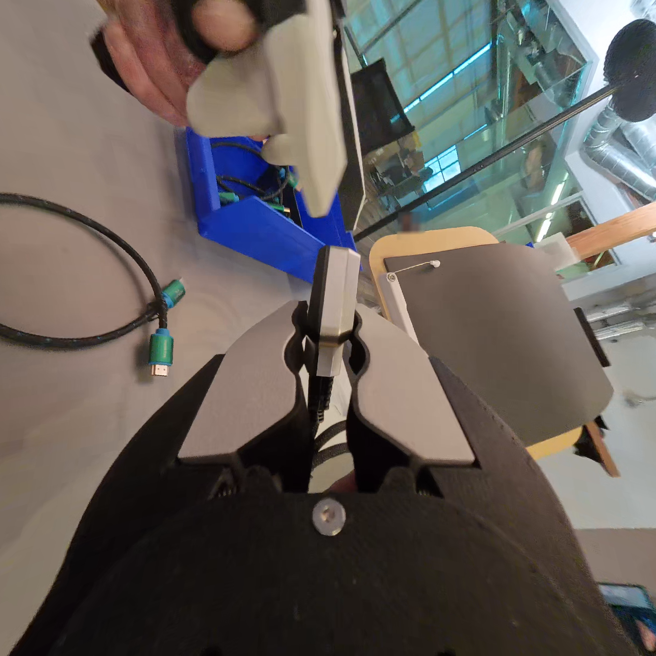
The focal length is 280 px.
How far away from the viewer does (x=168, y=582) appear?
0.136 ft

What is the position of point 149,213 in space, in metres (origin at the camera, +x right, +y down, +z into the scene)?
(-0.196, -0.126, 0.301)

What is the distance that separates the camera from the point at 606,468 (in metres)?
1.222

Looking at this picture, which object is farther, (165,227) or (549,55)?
(549,55)

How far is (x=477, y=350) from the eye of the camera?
37.2 centimetres

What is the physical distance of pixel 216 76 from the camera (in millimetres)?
104

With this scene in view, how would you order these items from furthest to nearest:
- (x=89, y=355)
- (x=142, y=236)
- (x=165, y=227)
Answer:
(x=165, y=227) → (x=142, y=236) → (x=89, y=355)

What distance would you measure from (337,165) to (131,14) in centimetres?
11.7

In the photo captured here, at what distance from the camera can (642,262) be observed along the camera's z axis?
2.906 m

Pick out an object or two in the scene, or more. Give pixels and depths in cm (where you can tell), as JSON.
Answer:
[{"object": "black braided HDMI cable", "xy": [124, 244]}, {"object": "dark board", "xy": [490, 347], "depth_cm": 38.0}, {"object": "silver HDMI switch", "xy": [335, 301], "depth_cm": 10.4}, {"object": "blue bin", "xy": [255, 227], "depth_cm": 34.9}]

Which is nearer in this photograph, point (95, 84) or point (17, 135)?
point (17, 135)

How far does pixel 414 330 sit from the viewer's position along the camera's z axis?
341mm

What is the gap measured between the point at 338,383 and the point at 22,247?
1.330 ft

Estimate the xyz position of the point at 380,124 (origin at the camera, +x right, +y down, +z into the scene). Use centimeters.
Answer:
(21.2, -82.0, 110.7)

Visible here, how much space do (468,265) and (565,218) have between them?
14.256 feet

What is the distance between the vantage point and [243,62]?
10.0 cm

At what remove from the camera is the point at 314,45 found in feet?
0.279

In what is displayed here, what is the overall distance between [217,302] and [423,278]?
0.277 m
